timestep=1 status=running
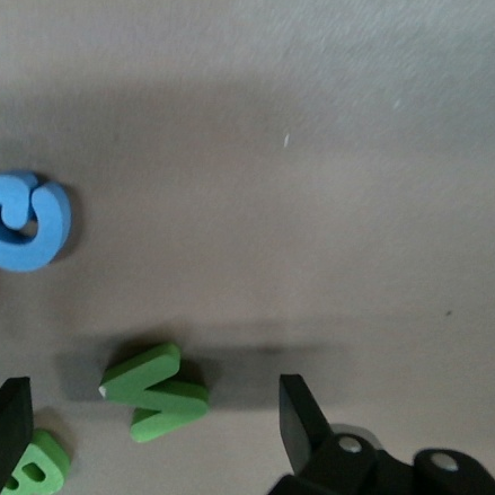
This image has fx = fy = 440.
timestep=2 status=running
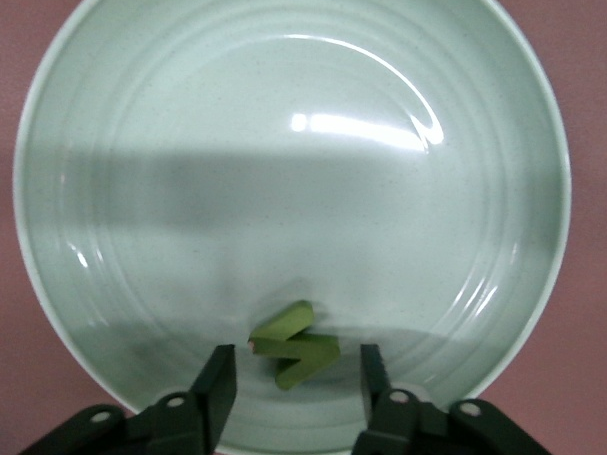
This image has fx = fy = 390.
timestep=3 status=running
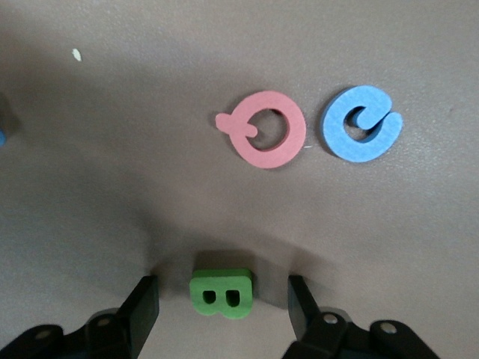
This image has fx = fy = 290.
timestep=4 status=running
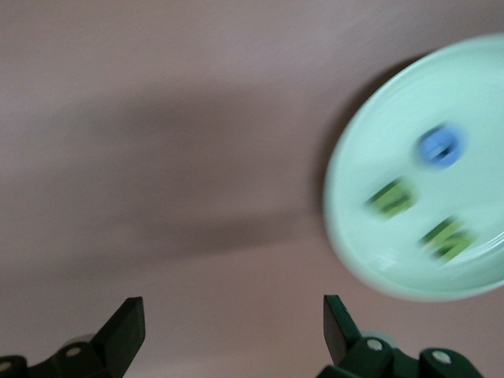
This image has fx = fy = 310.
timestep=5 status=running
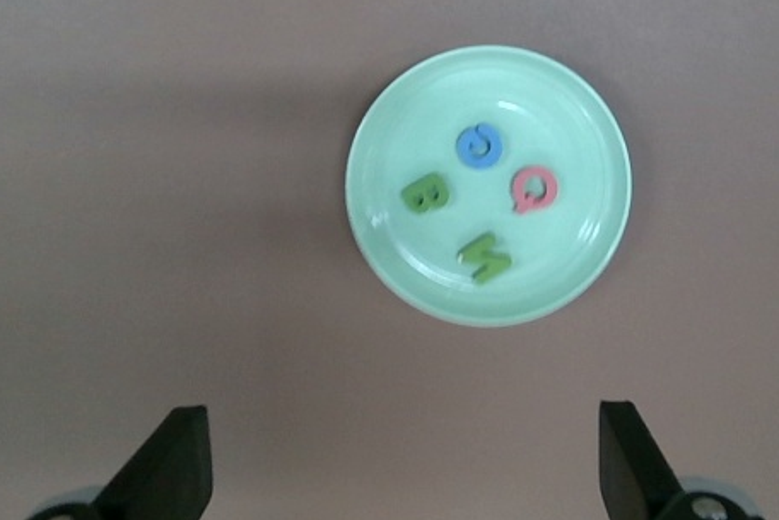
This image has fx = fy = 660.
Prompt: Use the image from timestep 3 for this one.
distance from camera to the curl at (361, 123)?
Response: I'd say 12 cm.

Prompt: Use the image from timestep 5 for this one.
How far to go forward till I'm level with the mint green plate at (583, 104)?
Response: 30 cm forward.

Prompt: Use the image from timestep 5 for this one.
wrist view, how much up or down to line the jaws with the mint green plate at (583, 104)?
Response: It's 7 cm up.

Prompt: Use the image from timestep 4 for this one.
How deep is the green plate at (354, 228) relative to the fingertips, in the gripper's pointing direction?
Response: Approximately 8 cm.

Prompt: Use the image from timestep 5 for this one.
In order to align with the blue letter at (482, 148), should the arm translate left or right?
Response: Easy: right.

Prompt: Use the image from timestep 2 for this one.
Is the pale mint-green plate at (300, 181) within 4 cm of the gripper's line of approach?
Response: Nope

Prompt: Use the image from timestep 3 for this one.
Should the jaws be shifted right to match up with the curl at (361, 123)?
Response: Yep

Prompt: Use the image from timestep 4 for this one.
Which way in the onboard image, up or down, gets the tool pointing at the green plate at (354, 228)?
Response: Shift up.

